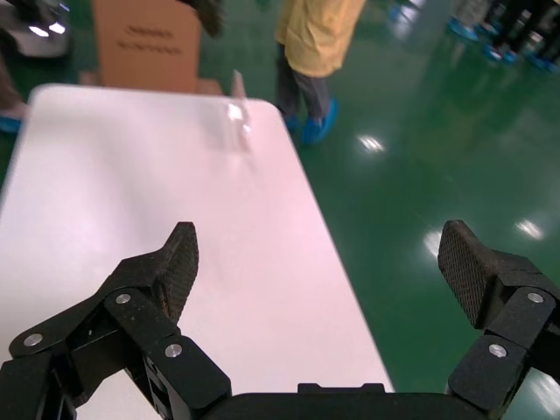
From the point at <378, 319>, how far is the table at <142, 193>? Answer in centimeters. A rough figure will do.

107 cm.

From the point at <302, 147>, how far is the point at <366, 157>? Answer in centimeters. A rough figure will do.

37 cm.

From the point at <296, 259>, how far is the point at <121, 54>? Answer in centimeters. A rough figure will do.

120 cm.

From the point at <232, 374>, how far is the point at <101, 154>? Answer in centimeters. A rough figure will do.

52 cm.

